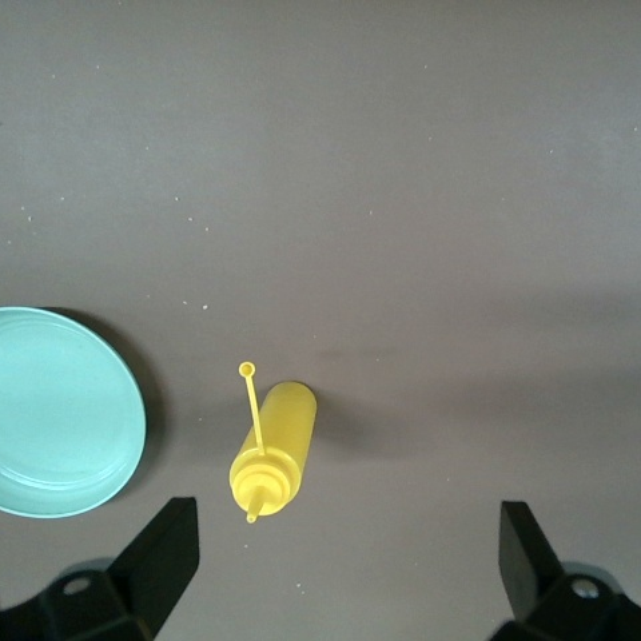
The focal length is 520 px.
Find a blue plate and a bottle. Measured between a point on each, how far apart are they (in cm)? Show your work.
Blue plate: pixel (51, 407), depth ≈ 47.1 cm
Bottle: pixel (267, 468), depth ≈ 33.0 cm
Difference in the image plane ≈ 23.3 cm
Depth difference = 47.1 − 33.0 = 14.1 cm
Straight-line distance = √(difference in the image plane² + depth difference²) = √(23.3² + 14.1²) = 27.2 cm
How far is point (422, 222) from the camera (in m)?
0.445
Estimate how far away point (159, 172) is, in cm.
43.3
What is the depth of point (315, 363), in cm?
47.0
